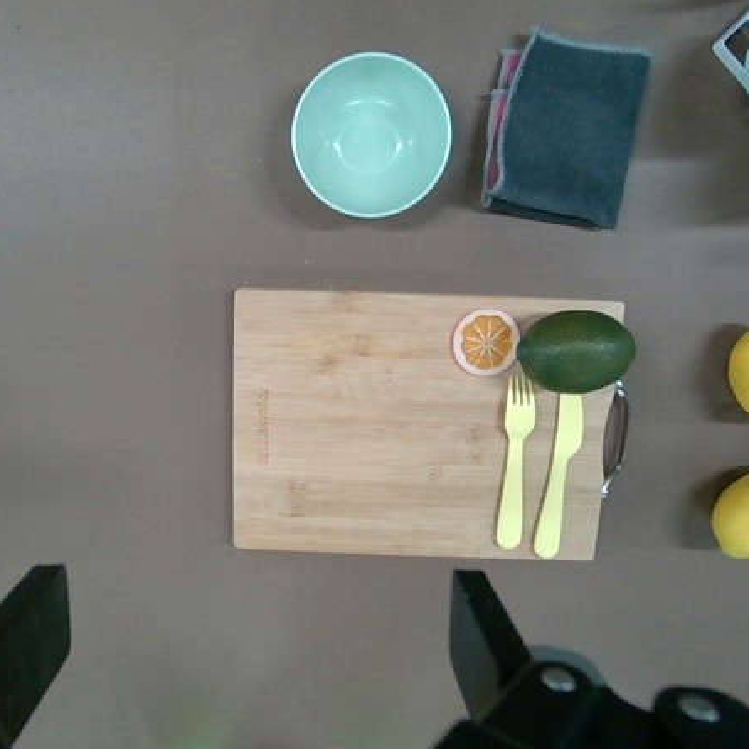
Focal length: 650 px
In end-effector terms, how much left/right and up/down until the tool tip points at the slice at 485,337?
[a] left by 16.2 cm, up by 2.4 cm
[b] right by 16.2 cm, up by 2.4 cm
[c] right by 16.2 cm, down by 2.4 cm
[d] left by 16.2 cm, down by 2.4 cm
b
How far off are the gripper fingertips from the cutting board at 369,445?
[a] 63.9 cm
[b] 41.3 cm
b
Forward distance along the approach axis, fingertips to the slice at 485,337?
[a] 38.5 cm
[b] 153.8 cm
[c] 76.9 cm
a
